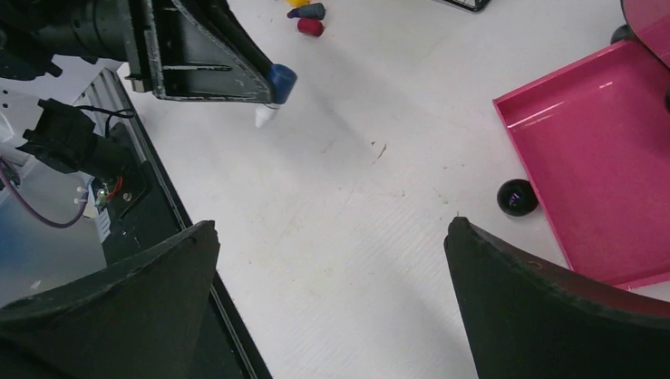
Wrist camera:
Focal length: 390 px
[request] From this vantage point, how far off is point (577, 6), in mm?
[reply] 370
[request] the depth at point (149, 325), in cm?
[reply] 9.4
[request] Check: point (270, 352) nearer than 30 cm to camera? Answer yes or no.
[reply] No
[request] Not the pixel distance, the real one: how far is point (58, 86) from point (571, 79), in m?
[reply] 0.932
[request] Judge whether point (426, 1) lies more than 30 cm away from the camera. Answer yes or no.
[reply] Yes
